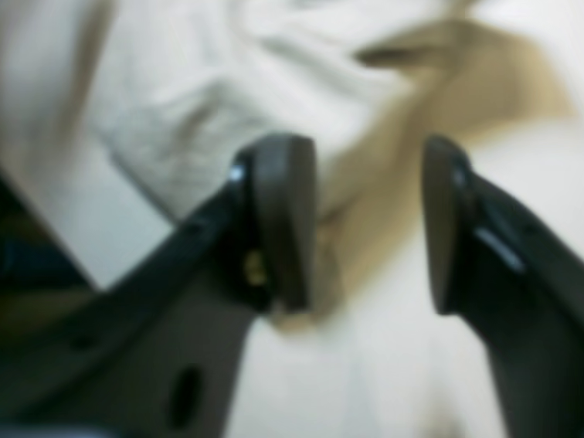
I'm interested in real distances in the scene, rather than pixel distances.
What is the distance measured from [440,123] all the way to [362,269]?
0.08 metres

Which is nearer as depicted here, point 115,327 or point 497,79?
point 115,327

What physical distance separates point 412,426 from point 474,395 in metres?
0.03

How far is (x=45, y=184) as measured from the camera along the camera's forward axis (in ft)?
1.14

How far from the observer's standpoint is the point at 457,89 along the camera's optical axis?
0.20 metres

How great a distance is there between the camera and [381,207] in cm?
21.2

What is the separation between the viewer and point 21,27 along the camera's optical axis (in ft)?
1.27

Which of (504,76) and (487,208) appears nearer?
(487,208)

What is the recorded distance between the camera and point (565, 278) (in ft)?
0.20

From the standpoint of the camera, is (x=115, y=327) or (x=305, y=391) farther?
(x=305, y=391)

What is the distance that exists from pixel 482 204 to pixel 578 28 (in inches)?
6.24

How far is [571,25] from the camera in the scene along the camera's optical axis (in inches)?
6.88

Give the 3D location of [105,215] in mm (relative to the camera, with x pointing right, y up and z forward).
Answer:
(-121, 3, 309)

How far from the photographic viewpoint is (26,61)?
37.6cm

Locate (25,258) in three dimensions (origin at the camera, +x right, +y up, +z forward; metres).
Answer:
(-0.632, -0.092, 1.161)

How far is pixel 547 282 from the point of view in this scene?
60mm

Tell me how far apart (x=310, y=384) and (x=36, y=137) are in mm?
285

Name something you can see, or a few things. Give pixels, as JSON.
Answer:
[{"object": "t-shirt", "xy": [243, 57]}]
